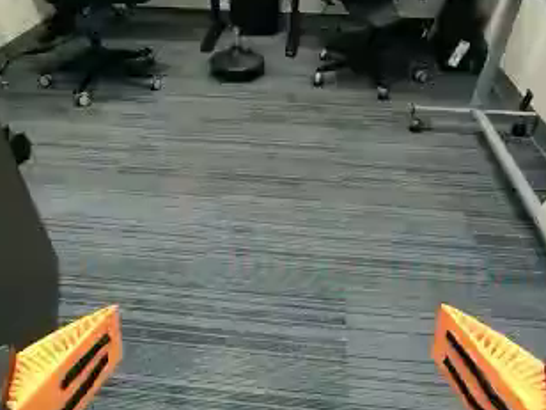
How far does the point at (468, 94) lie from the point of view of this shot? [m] 2.40
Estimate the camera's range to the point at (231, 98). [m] 2.28
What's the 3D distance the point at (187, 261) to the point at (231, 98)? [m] 1.19
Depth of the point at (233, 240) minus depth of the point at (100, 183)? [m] -0.23
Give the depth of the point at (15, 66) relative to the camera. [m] 2.51
